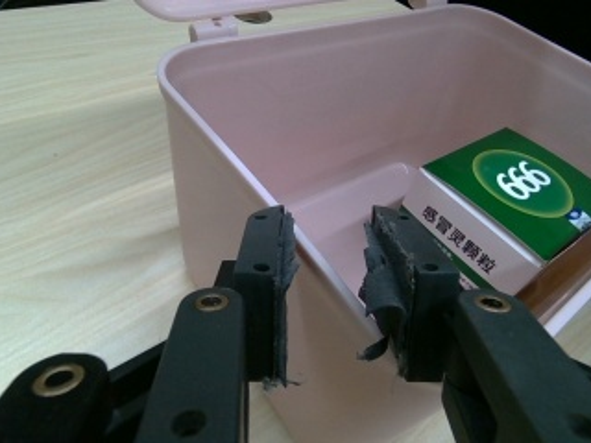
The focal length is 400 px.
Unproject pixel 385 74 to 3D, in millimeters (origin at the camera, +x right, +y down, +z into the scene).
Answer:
(56, -91, 248)

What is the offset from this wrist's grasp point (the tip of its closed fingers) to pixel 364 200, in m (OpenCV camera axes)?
(0.042, -0.023, 0.186)

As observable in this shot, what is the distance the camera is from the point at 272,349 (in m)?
0.078

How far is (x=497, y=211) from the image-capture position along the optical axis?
0.197 m

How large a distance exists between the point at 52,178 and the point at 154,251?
96 mm

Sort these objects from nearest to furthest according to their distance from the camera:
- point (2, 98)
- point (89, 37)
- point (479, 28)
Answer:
point (479, 28) → point (2, 98) → point (89, 37)

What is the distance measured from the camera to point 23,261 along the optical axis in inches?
8.97

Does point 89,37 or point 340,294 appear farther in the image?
point 89,37

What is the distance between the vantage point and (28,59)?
36.0cm

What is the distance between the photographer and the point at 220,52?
17.3 centimetres

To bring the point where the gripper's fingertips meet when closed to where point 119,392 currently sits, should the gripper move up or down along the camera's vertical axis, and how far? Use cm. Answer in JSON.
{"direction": "down", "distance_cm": 2.0}

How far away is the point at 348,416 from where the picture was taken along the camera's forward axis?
0.117 metres

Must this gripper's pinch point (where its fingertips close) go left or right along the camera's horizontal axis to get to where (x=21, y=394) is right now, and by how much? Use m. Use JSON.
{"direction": "left", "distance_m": 0.047}

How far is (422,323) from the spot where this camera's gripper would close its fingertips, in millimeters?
42

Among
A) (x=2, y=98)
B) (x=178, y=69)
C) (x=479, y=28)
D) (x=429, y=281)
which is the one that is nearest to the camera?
(x=429, y=281)

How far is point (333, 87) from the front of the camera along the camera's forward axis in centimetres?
23.0

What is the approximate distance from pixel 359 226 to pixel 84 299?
17.7 cm

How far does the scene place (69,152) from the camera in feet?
0.953

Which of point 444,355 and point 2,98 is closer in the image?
point 444,355

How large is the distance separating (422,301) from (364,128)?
21.5 centimetres

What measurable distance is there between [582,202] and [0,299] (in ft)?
1.027

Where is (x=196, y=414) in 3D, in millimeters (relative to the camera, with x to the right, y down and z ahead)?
(-12, 24, 49)

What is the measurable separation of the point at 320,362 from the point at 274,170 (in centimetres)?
15.4

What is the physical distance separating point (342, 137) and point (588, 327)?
0.202 metres

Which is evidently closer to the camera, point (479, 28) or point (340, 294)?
point (340, 294)

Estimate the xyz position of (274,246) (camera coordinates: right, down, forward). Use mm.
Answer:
(-4, 5, 83)

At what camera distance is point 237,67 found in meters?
0.183
